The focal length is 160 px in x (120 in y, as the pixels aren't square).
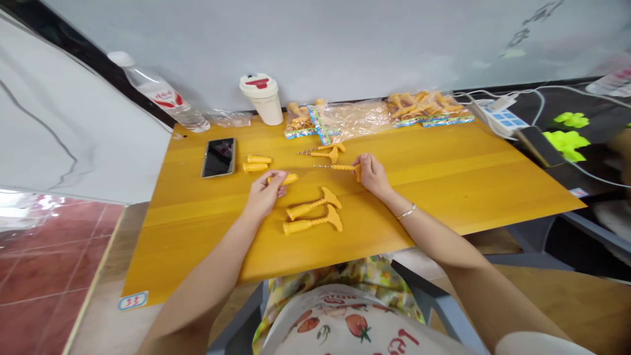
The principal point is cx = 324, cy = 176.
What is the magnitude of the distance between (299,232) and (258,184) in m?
0.15

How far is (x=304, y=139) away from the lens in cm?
47.9

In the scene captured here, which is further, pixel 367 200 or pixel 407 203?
pixel 367 200

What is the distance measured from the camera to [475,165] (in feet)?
1.41

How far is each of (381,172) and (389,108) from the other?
0.39 metres

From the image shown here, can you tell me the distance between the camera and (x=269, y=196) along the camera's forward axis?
290 mm

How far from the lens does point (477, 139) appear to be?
1.588 feet

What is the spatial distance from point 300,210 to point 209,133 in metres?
0.43

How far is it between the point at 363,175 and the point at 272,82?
363 millimetres

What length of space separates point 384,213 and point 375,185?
4.15 inches

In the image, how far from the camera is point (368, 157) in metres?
0.31

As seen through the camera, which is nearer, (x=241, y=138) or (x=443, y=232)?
(x=443, y=232)

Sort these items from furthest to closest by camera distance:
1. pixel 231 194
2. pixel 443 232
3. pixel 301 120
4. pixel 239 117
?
pixel 239 117 > pixel 301 120 > pixel 231 194 > pixel 443 232

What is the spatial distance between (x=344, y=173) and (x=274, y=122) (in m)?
0.30

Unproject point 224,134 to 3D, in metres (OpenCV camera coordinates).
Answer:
(-0.311, -0.171, 0.481)

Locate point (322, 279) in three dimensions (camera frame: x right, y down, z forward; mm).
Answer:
(-5, 356, 406)

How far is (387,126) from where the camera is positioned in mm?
501

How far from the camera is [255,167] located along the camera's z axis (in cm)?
38.7

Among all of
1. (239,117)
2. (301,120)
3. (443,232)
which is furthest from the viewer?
(239,117)

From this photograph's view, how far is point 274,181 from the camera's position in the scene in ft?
0.97

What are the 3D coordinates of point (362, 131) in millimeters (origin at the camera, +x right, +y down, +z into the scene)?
(109, -174, 457)

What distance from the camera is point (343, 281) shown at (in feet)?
1.39
